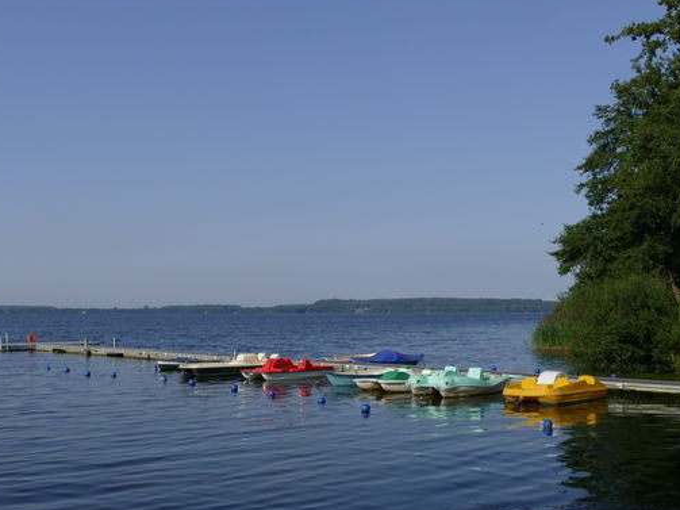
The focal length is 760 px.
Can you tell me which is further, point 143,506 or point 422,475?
point 422,475

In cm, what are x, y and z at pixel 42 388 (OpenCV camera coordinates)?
(-1721, 774, 4329)

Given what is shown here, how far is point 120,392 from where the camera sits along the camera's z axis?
134 ft

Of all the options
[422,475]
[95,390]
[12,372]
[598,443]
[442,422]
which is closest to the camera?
[422,475]

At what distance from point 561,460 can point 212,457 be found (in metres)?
9.97

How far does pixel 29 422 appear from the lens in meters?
30.0

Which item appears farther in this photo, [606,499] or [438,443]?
[438,443]

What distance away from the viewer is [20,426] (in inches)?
1140

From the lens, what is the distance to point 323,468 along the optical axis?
67.8 feet

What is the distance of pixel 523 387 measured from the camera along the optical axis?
3301 cm

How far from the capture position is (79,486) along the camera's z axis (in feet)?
60.6

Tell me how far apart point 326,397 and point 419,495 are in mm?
20688

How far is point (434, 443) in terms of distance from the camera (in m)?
24.7

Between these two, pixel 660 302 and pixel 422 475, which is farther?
pixel 660 302

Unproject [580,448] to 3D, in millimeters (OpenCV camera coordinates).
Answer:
(7256, 5839, 23345)

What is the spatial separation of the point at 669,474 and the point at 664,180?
32491mm

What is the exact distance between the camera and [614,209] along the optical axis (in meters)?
52.4

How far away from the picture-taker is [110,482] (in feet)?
62.1

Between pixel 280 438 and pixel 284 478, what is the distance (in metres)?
6.47

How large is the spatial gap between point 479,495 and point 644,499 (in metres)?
3.47

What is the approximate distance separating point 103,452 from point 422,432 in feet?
35.6

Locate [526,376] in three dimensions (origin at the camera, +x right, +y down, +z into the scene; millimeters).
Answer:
(9947, 6499, 41145)

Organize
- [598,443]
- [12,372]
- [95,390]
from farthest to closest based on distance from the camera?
[12,372], [95,390], [598,443]
